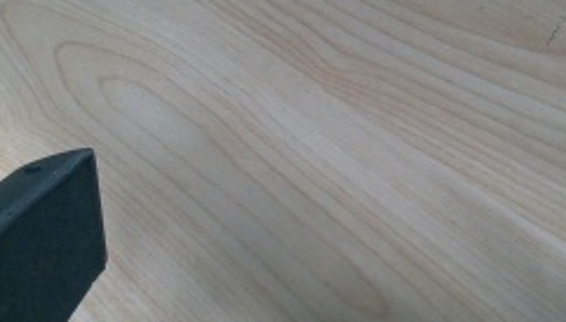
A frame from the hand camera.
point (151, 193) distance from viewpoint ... 14.7 cm.
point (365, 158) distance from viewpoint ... 16.4 cm.
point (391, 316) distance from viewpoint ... 13.5 cm.
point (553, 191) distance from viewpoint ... 16.6 cm.
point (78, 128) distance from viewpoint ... 16.0 cm.
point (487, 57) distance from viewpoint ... 20.0 cm.
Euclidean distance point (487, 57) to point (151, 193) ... 14.0 cm.
